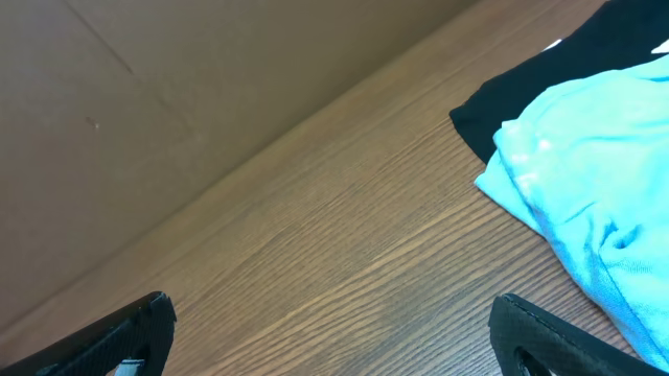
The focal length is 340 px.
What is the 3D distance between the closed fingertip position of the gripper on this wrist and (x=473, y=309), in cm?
17.6

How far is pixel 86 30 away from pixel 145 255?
0.352m

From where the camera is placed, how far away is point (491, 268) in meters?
0.246

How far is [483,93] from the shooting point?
1.273 feet

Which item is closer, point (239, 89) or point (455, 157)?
point (455, 157)

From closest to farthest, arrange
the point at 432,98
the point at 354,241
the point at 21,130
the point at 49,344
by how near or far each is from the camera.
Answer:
the point at 354,241 → the point at 432,98 → the point at 21,130 → the point at 49,344

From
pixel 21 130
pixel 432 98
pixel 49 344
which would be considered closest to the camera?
pixel 432 98

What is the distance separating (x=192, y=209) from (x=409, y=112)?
41.2 cm

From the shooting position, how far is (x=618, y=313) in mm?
172

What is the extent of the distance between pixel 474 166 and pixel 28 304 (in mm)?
844

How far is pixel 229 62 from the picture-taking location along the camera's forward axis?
1.759 feet

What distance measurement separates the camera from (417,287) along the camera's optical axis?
0.267m

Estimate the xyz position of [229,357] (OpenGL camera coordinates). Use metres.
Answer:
(-0.096, -0.161, -0.317)

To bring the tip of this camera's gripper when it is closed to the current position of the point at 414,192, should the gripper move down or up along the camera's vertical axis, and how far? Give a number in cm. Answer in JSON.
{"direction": "up", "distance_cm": 2.9}

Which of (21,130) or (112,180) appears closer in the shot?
(21,130)

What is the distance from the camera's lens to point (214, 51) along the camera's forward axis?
522 mm

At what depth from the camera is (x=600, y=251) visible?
7.15 inches

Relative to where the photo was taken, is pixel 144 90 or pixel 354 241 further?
pixel 144 90

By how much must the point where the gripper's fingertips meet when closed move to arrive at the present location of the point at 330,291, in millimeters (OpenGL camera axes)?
(0, -61, -214)

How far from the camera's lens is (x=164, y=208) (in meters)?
0.635

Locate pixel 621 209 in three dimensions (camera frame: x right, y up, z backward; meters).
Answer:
(0.185, -0.015, -0.214)

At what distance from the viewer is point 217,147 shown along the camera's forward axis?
23.92 inches

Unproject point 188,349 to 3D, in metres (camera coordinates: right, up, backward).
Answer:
(-0.150, -0.172, -0.354)

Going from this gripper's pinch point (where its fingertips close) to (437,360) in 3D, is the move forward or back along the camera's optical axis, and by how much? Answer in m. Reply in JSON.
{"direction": "forward", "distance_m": 0.127}

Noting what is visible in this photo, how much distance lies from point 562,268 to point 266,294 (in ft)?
0.866

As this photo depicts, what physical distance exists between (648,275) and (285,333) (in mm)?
256

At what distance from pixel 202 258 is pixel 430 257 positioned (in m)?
0.326
